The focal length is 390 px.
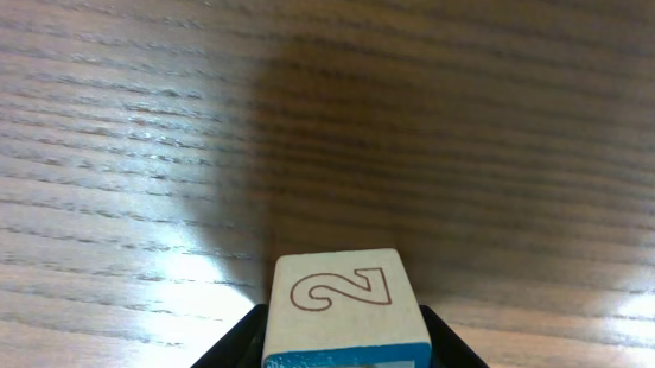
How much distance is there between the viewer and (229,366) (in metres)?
0.06

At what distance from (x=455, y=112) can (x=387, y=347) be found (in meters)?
0.05

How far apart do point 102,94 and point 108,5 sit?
0.65 inches

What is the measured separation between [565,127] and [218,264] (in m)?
0.08

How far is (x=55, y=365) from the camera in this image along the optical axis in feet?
0.34

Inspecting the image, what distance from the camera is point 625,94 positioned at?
0.261 ft

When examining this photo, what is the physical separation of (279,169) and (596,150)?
0.07m

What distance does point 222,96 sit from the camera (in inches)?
3.03

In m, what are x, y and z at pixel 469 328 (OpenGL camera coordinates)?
(0.039, -0.039, -0.103)

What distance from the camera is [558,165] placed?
3.36 inches

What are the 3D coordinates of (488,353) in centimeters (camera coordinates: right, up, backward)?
(4.6, -4.8, -10.7)

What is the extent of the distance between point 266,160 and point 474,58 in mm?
47

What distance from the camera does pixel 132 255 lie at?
9.0cm

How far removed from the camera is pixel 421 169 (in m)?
0.09

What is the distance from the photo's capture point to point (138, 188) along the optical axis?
0.08 m

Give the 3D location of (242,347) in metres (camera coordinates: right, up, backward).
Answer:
(-0.016, -0.030, -0.071)

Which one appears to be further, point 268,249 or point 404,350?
point 268,249

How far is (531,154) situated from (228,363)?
0.07 meters

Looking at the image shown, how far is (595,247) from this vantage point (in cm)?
9.4
